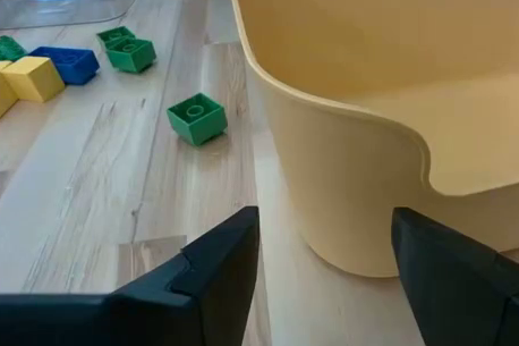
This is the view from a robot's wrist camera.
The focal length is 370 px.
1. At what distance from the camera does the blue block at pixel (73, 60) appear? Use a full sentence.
The blue block at pixel (73, 60) appears at a camera distance of 326 millimeters.
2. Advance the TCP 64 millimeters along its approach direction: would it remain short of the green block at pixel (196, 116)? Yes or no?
Yes
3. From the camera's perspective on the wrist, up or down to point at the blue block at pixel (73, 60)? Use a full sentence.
In the camera picture, the jaws need to travel toward the blue block at pixel (73, 60) by going up.
